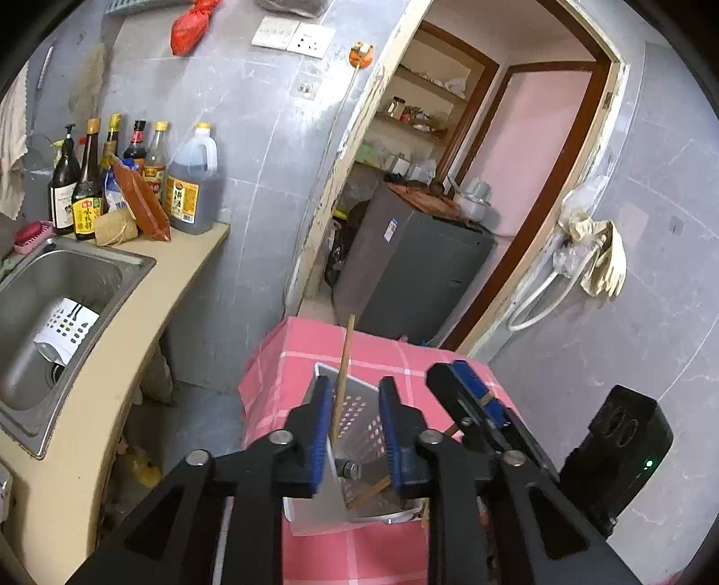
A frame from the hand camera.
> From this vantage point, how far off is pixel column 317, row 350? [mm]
426 mm
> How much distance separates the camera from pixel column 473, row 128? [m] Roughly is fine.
1.45 m
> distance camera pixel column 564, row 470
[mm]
132 mm
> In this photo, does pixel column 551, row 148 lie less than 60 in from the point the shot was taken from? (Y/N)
Y
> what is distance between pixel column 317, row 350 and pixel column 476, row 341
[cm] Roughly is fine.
80 cm
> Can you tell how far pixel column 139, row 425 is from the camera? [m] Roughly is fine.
0.76 m
